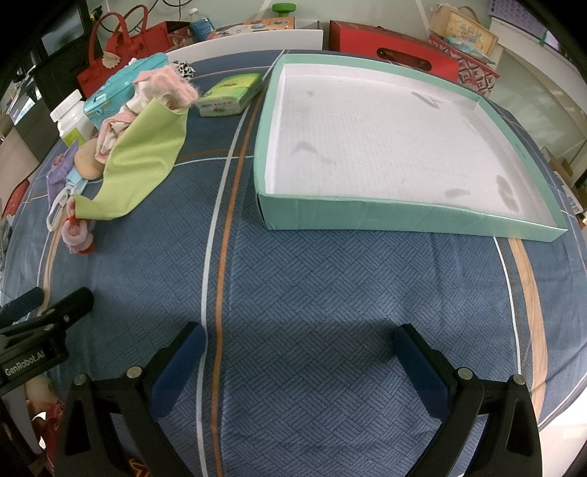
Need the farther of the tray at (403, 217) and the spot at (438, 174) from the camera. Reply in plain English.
Of the tray at (403, 217) and the spot at (438, 174), the camera is farther from the spot at (438, 174).

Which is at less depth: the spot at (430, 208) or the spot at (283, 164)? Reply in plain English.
The spot at (430, 208) and the spot at (283, 164) differ in depth, and the closer of them is the spot at (430, 208).

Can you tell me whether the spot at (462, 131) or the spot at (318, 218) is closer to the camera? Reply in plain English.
The nearer to the camera, of the spot at (462, 131) and the spot at (318, 218), is the spot at (318, 218).

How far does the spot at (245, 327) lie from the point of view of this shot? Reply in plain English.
Relative to the camera, the spot at (245, 327) sits at a depth of 10.3 cm.

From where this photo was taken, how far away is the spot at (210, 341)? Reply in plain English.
The photo places the spot at (210, 341) at a depth of 10.1 cm.

